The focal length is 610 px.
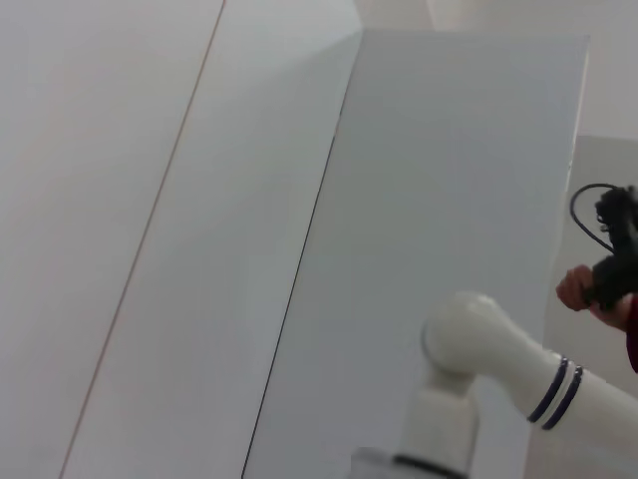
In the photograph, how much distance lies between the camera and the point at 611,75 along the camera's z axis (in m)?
2.060

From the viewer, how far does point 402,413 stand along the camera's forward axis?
35.51 inches

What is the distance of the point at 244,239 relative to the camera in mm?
838

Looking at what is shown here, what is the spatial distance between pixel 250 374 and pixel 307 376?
0.314 feet

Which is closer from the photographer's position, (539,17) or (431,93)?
(431,93)

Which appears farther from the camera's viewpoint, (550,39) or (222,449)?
(550,39)

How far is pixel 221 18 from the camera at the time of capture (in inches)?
28.49

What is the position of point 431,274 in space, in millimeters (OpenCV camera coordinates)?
(186, 52, 955)

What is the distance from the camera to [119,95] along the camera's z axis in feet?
1.930

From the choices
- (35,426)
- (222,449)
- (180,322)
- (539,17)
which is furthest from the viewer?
(539,17)

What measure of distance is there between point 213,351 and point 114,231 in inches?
10.29

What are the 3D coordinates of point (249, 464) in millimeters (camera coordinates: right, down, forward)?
(-95, 338, 927)

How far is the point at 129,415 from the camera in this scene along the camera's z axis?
2.178 feet

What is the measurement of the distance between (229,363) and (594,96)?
173.5cm

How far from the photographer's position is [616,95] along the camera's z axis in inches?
80.01

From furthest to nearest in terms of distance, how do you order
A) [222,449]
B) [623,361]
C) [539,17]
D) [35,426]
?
1. [539,17]
2. [623,361]
3. [222,449]
4. [35,426]

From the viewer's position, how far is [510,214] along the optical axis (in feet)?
3.140

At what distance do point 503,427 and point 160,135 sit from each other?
61.5 cm

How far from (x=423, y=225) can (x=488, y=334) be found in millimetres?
448

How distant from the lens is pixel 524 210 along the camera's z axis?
95.4 cm

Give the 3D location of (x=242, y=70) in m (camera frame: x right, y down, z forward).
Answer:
(-0.089, -0.220, 0.780)

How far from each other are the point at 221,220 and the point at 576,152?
1595mm
